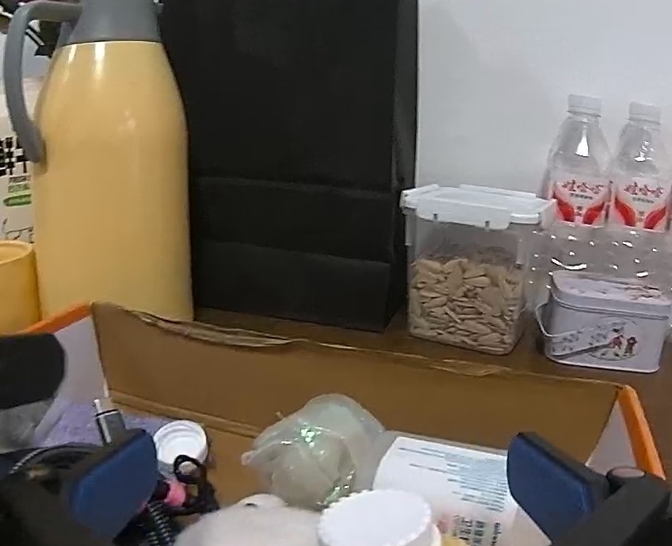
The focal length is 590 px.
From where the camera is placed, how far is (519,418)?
0.29 metres

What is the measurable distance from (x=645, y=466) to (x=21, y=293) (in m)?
0.47

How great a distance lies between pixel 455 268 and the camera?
1.560 feet

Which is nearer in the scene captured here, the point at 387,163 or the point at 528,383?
the point at 528,383

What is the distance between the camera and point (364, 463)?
22.4 centimetres

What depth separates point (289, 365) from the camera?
12.74 inches

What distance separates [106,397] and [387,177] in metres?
0.28

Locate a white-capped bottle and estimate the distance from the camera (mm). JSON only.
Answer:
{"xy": [377, 543], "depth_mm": 164}

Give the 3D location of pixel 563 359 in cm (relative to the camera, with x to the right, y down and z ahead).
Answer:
(18.9, 7.1, 46.2)

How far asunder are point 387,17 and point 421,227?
0.18 m

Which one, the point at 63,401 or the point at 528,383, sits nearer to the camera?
the point at 528,383

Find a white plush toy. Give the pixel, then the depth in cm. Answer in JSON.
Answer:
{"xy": [245, 543], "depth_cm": 18.9}

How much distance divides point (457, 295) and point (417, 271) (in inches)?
1.59

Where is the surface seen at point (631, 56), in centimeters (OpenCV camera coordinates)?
(29.1, -21.6, 50.2)

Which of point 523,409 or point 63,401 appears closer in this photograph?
point 523,409

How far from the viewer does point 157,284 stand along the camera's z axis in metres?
0.47

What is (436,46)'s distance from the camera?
1.832ft

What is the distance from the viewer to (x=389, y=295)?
51.9 centimetres

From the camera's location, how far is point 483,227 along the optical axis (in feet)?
1.49
